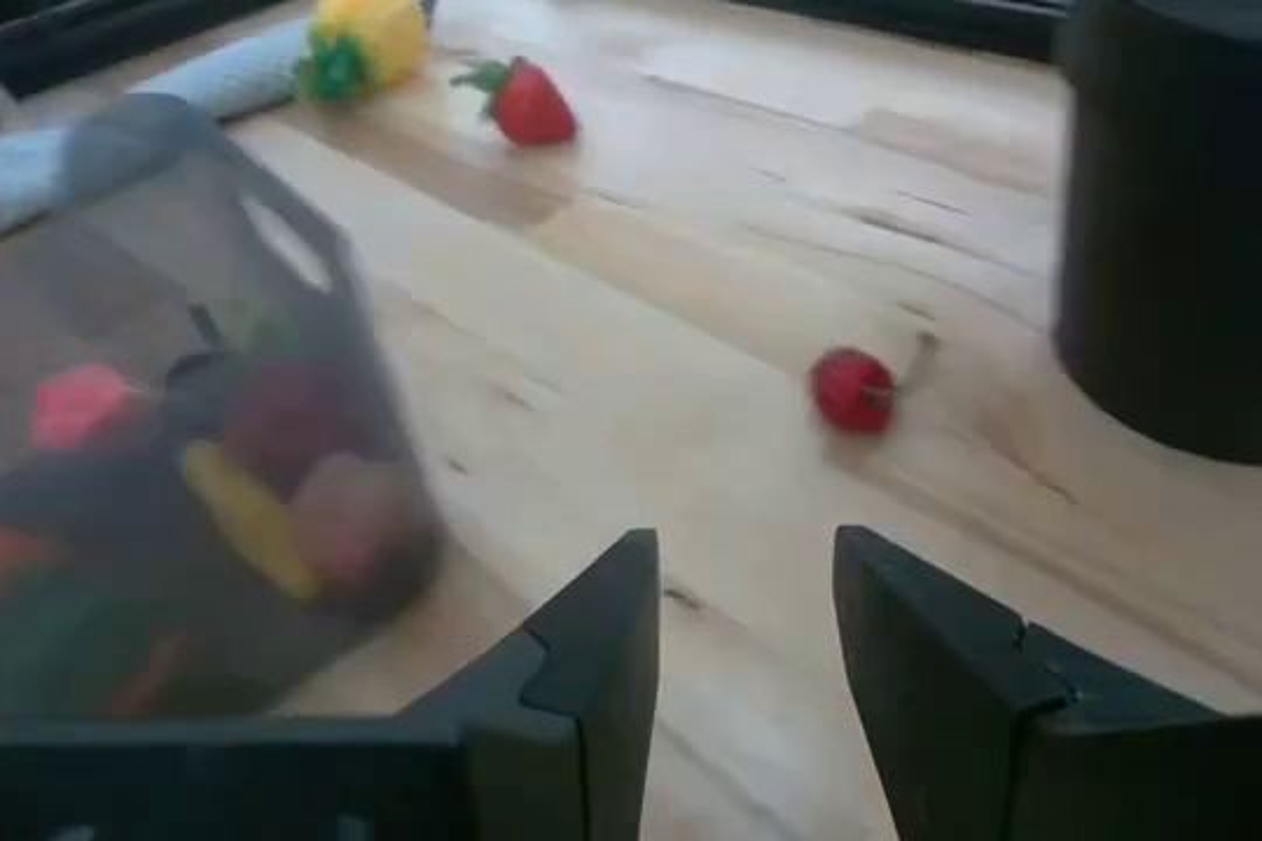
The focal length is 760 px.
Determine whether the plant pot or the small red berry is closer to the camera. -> the plant pot
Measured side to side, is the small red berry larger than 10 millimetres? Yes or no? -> yes
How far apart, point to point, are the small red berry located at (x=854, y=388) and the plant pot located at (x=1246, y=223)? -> about 86 millimetres
